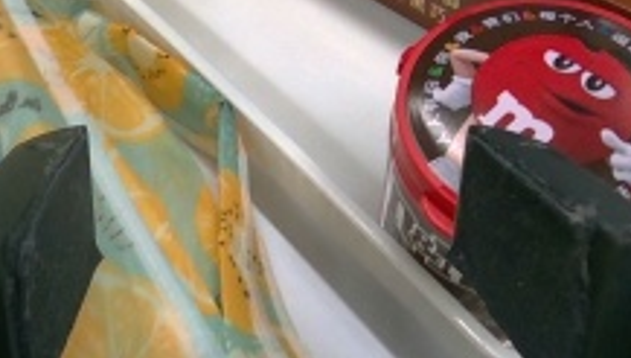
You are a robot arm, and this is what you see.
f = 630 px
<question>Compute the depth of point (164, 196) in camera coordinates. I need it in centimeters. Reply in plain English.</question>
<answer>16.8cm, roughly.</answer>
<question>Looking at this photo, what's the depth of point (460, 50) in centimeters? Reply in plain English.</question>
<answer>It's roughly 15.1cm from the lens.</answer>
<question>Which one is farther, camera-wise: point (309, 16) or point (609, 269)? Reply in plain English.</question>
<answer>Point (309, 16) sits farther back.</answer>
